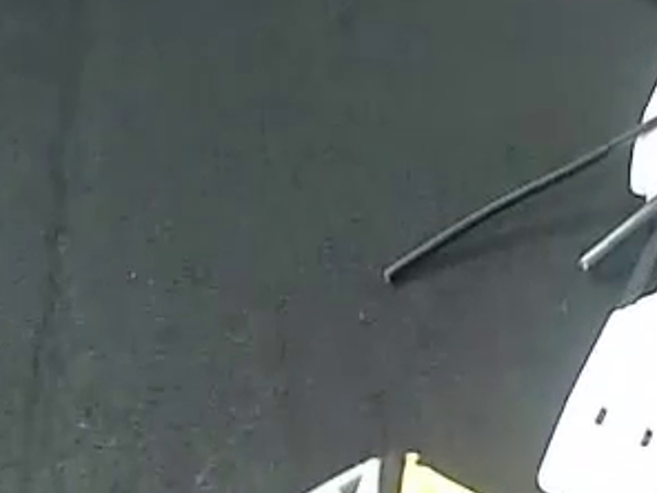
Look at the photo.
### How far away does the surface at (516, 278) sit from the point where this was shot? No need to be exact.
Around 29 centimeters.

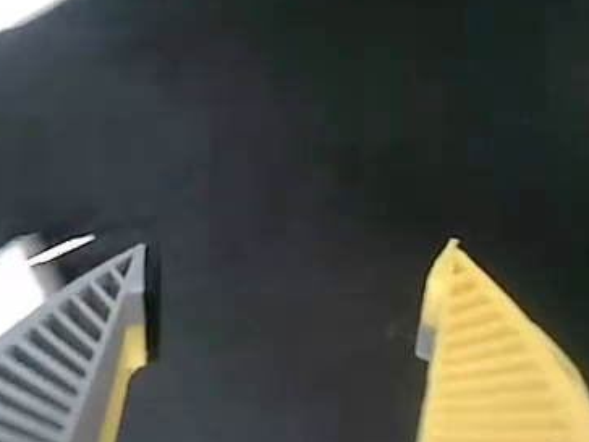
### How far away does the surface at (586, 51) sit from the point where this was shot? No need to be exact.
Around 17 centimeters.

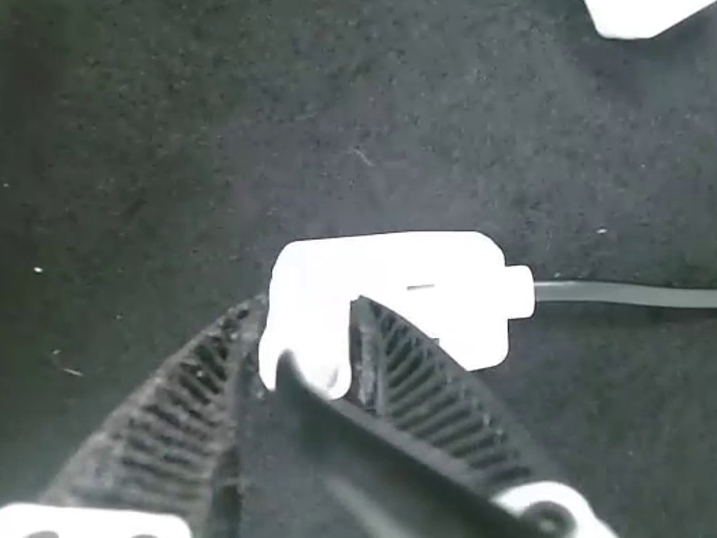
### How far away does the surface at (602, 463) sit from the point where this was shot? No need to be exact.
Around 16 centimeters.

